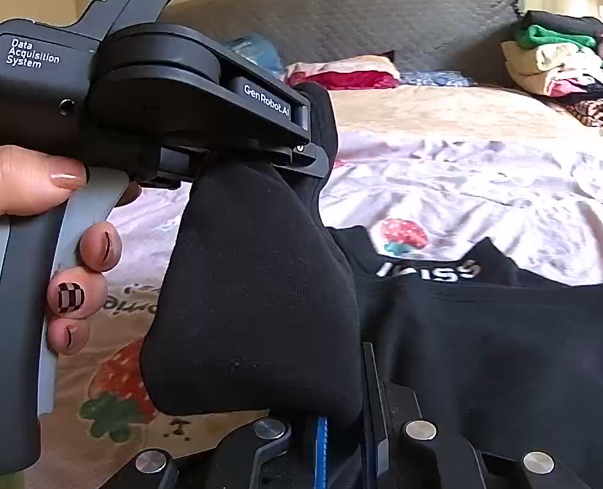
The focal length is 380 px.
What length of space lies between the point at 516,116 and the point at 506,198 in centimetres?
72.4

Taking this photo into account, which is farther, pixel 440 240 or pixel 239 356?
pixel 440 240

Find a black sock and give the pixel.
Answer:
(252, 298)

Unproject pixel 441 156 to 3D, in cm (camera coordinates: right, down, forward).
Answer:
(24.1, -15.6, 62.4)

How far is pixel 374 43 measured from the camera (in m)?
1.792

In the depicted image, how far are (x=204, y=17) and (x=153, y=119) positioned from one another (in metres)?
2.316

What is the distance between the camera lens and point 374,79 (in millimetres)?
1586

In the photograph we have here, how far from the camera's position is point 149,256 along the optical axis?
1.411ft

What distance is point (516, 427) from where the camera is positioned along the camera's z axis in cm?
16.4

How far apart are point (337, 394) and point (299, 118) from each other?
92 millimetres

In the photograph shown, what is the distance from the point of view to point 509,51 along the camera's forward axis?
1.540 metres

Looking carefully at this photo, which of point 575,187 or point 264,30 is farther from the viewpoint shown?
point 264,30

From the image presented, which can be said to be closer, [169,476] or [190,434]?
[169,476]

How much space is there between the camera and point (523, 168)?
0.557 meters

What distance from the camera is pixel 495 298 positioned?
280mm

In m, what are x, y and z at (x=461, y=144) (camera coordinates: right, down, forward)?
(0.286, -0.184, 0.634)

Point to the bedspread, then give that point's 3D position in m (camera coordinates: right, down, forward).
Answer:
(565, 199), at (0.380, -0.070, 0.457)

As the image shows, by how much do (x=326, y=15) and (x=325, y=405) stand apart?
7.020 feet

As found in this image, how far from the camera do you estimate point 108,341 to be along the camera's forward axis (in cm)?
30.8
